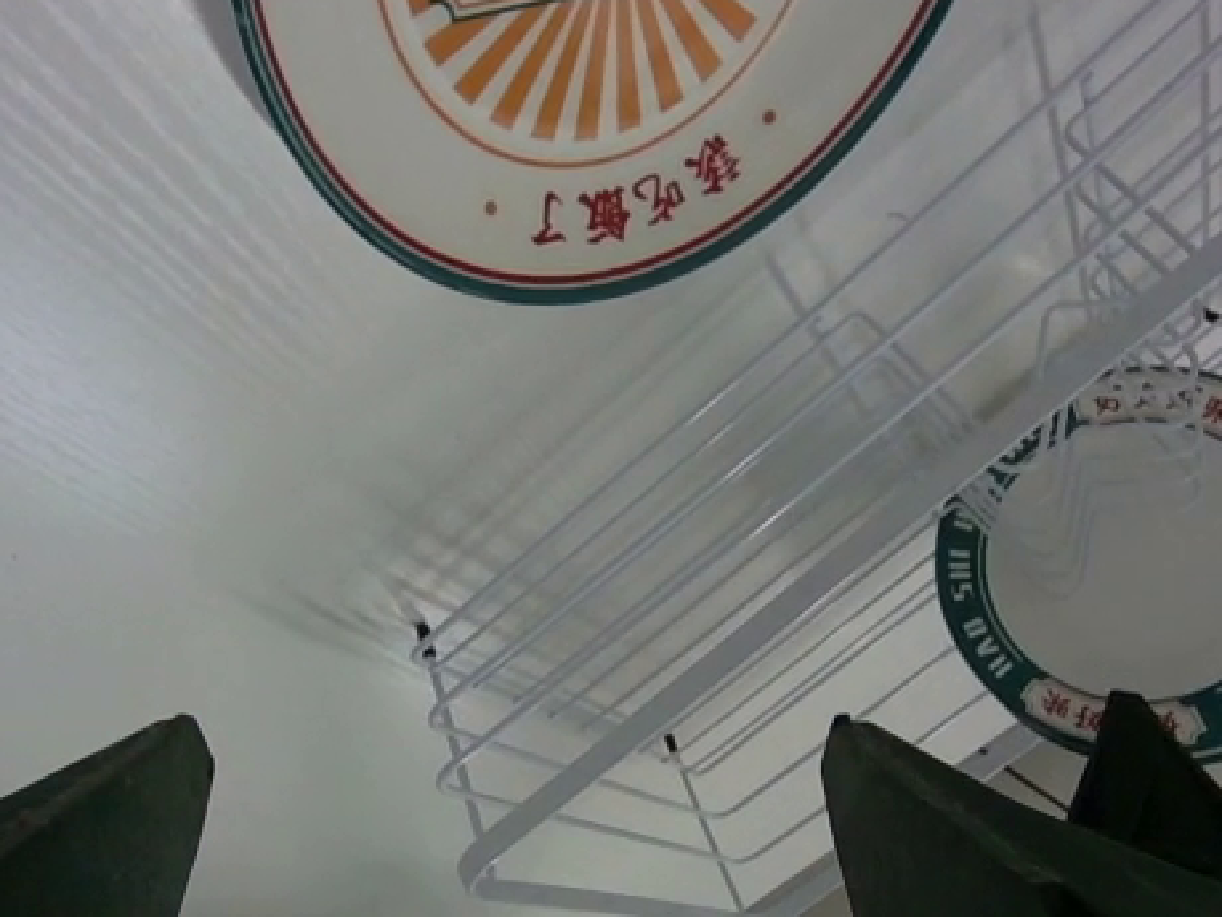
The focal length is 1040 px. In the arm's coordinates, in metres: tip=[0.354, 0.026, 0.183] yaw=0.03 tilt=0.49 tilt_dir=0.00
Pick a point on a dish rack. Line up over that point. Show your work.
Dish rack: at (750, 498)
Spot straight below the gripper: (178, 181)
Offset right in the picture ≈ 0.199 m
Offset up in the picture ≈ -0.202 m
Picture right, in the arm's axes = (cos(yaw), sin(yaw)) = (cos(0.03), sin(0.03)) = (1.000, 0.030)
Picture up, in the arm's axes = (-sin(yaw), cos(yaw)) = (-0.030, 1.000)
Move = offset right × picture right + offset up × picture up = 0.199 × (1.000, 0.030) + (-0.202) × (-0.030, 1.000) = (0.205, -0.196) m
New position = tip + move = (0.354, 0.026) + (0.205, -0.196) = (0.559, -0.170) m
Distance to move = √(0.205² + (-0.196)²) = 0.284 m
Lined up before the move (within 0.02 m)? 0.284 ≥ 0.02, so no
